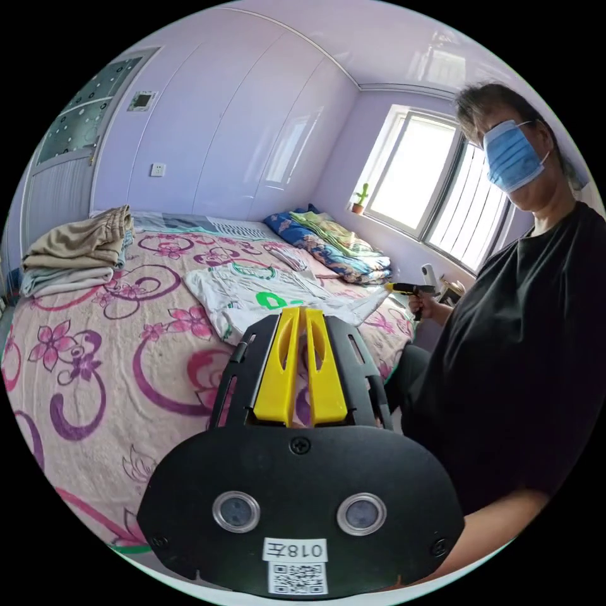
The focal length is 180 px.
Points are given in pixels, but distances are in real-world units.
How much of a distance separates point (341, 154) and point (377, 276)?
2.066 meters

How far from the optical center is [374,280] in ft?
5.420

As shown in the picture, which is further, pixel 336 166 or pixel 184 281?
pixel 336 166

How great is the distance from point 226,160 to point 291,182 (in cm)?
96.4

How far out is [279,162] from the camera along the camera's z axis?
1.802 meters

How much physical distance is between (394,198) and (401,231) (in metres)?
0.463

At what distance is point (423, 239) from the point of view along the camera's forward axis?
1816 millimetres

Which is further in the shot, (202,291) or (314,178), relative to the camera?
(314,178)

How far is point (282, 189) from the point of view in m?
2.101

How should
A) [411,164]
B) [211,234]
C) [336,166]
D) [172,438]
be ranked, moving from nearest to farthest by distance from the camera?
[172,438], [211,234], [411,164], [336,166]

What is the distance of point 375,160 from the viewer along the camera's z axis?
1.873m

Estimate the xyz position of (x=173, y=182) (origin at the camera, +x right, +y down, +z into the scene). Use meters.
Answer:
(-1.310, -1.257, 1.196)

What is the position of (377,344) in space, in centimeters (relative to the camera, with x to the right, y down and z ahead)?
(33.3, 16.7, 77.1)

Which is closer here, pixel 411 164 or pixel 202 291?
pixel 202 291

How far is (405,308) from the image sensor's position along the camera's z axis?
146.8 centimetres

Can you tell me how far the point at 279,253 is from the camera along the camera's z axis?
1273mm

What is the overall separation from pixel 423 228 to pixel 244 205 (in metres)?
2.206

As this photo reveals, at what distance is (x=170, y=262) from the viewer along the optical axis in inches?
25.99

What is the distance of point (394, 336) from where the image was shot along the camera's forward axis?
3.047ft

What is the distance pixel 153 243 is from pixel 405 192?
101.39 inches

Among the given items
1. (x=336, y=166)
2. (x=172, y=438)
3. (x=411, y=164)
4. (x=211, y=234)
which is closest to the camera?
(x=172, y=438)

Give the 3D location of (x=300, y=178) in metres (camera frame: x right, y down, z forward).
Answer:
(-0.077, -1.863, 2.147)

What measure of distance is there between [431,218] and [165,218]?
2836 mm
